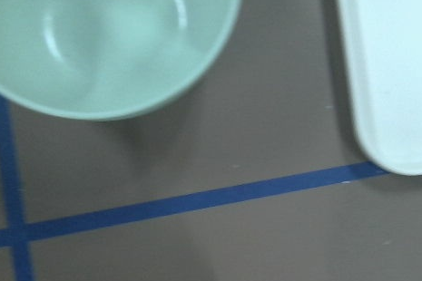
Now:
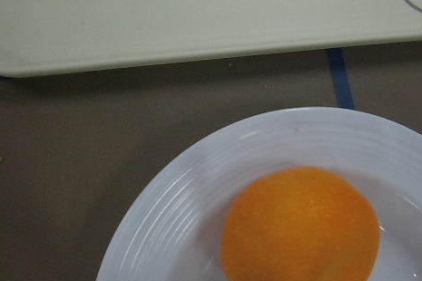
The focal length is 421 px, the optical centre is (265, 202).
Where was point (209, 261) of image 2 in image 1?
out of view
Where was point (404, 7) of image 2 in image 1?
out of view
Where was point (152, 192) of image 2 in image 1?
out of view
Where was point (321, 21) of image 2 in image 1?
out of view
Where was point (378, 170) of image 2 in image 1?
out of view
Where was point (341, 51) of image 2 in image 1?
out of view
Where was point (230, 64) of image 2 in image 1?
out of view
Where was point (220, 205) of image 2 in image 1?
out of view
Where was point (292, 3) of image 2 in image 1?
out of view
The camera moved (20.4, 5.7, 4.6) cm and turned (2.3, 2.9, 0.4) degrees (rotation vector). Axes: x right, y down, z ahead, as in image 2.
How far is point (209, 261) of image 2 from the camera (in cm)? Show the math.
Same point in image 1: out of view, so can't triangulate
Estimated depth ≈ 21.0 cm
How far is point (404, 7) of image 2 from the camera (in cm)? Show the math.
Same point in image 1: out of view, so can't triangulate
Estimated depth ≈ 25.8 cm
